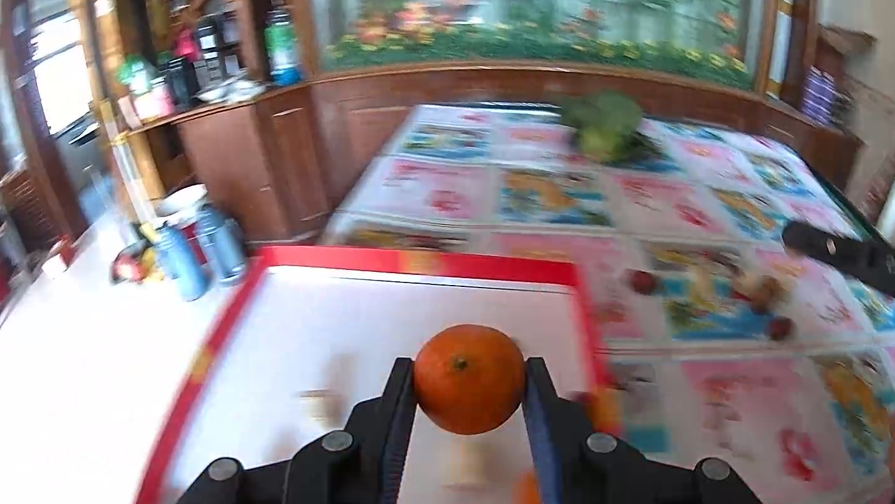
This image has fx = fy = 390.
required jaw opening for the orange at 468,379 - 3.1 centimeters.
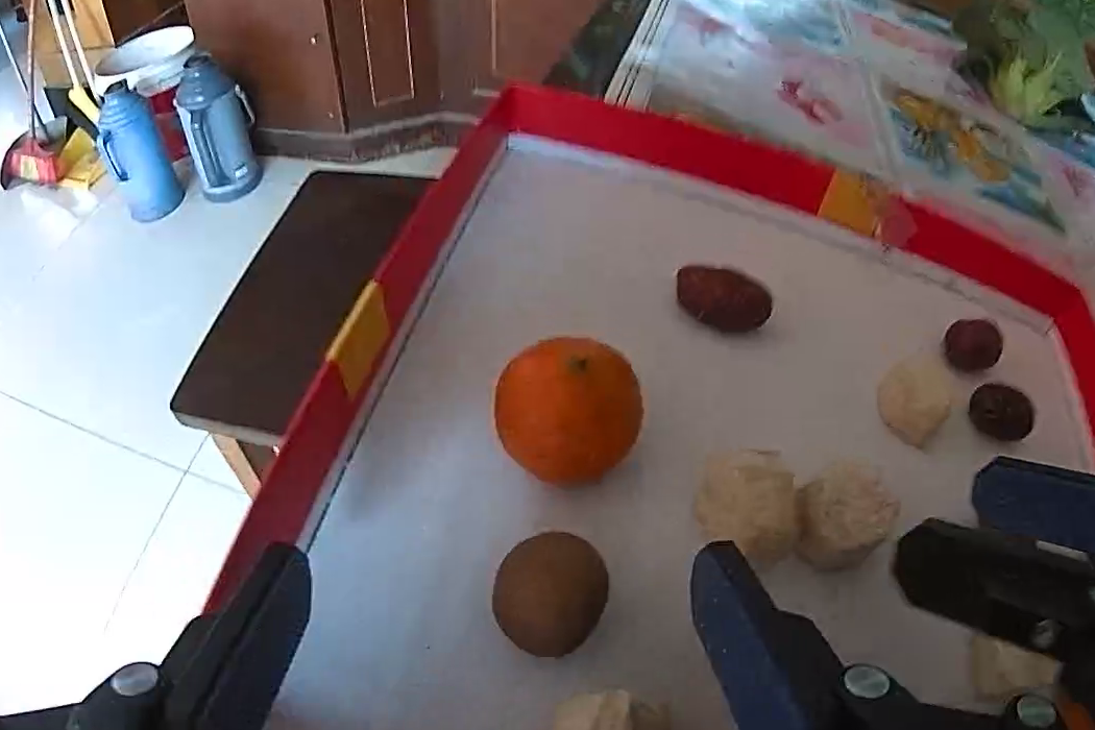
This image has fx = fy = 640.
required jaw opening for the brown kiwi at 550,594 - 2.3 centimeters.
